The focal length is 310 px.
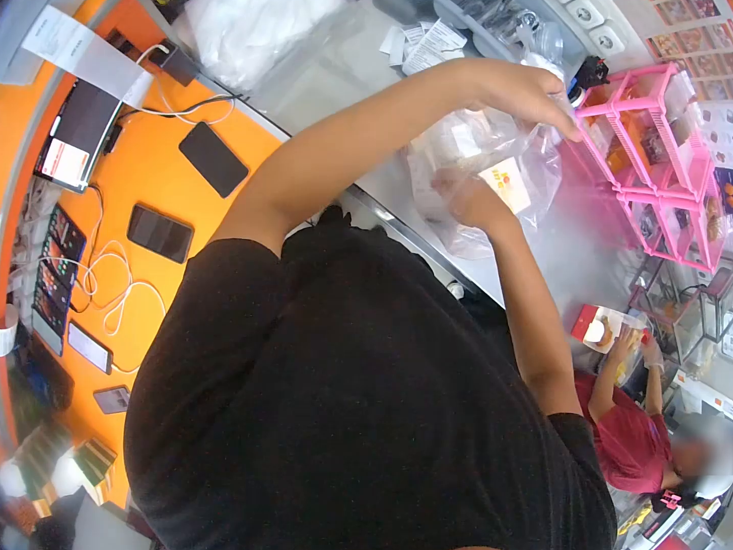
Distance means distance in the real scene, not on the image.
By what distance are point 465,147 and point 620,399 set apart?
0.867m

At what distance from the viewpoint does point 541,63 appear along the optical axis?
0.482 m

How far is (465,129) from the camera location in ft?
1.610

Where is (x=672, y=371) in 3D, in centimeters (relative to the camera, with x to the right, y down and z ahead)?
(176.8, 57.4, 108.3)

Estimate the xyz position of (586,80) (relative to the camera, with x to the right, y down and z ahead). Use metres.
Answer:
(0.537, -0.502, 0.524)

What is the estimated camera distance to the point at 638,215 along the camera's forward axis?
74.0 cm

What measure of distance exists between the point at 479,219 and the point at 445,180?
9.4 cm

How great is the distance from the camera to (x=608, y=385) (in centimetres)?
73.7

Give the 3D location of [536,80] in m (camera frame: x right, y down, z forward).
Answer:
(0.150, -0.181, 0.214)

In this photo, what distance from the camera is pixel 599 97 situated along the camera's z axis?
1.948 ft

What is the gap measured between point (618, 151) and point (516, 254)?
0.739 metres

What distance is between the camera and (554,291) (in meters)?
0.815

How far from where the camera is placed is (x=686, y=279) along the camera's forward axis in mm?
906

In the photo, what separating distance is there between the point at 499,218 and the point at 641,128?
675 millimetres

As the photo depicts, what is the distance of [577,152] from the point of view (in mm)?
714

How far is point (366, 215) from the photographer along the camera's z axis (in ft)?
5.092
